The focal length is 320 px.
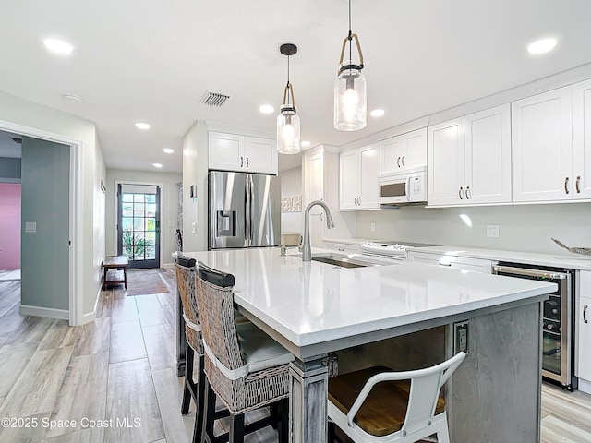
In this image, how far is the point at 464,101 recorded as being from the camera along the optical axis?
3203 millimetres

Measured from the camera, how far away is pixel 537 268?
245 centimetres

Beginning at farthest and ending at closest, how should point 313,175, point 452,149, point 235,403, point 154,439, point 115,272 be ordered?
point 115,272, point 313,175, point 452,149, point 154,439, point 235,403

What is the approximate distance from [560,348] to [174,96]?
12.7 feet

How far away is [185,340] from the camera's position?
2463mm

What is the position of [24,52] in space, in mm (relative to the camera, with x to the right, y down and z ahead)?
(-1929, -1206, 2268)

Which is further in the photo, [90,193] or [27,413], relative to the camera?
[90,193]

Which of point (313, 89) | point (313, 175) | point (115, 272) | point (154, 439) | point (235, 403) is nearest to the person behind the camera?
point (235, 403)

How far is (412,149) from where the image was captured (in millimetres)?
3910

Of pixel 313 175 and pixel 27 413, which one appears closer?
pixel 27 413

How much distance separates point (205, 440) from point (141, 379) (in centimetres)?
115

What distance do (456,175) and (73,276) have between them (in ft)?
14.7

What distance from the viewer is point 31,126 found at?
323 cm

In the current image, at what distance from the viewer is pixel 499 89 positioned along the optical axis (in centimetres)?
292

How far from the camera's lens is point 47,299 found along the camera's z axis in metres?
3.94

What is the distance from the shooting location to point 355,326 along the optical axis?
89 centimetres

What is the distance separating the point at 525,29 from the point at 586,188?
4.33 ft

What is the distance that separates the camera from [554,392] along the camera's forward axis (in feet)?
7.53

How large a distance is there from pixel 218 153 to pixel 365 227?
2.59m

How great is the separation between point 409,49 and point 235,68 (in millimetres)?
1298

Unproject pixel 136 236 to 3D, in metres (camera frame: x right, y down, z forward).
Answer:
(-3.87, 0.37, 7.75)

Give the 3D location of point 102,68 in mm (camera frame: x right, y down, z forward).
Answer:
(-1524, -1204, 2510)
